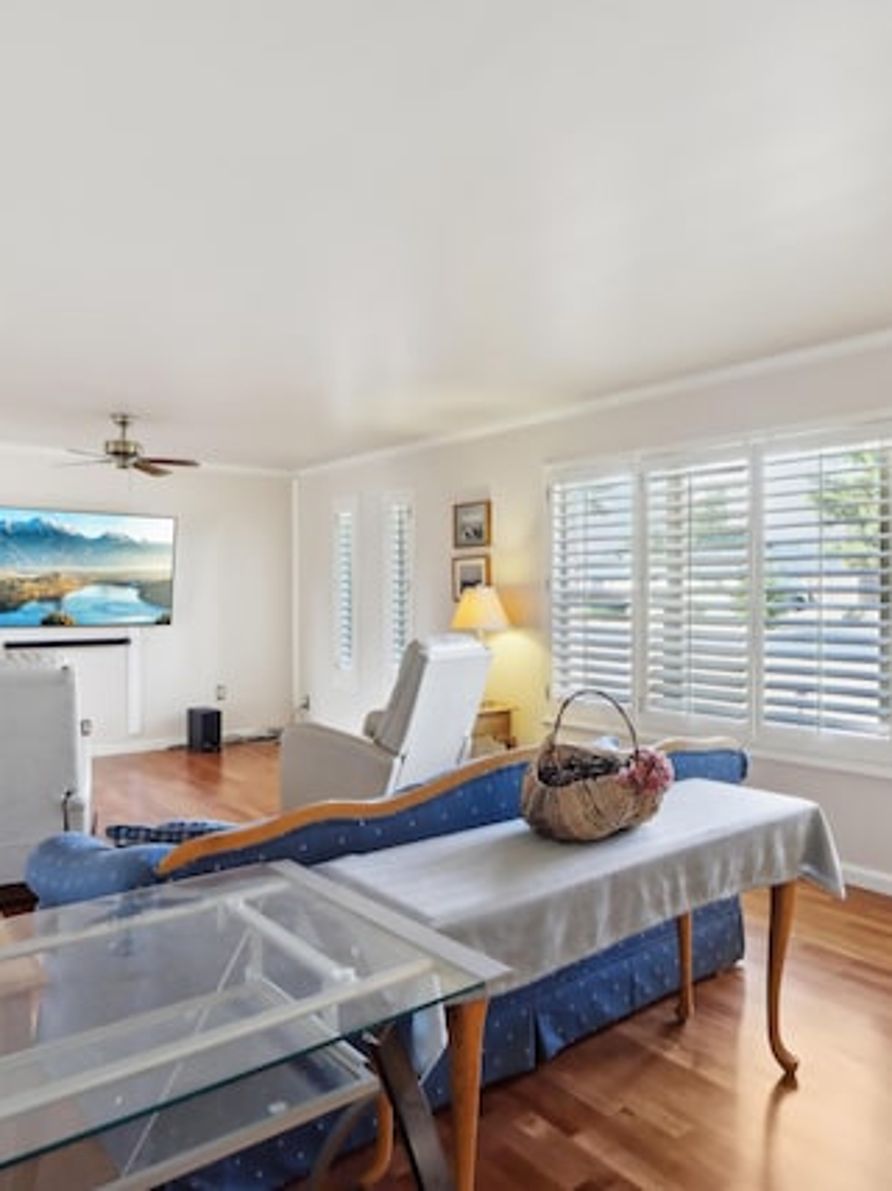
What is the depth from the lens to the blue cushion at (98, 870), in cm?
184.0
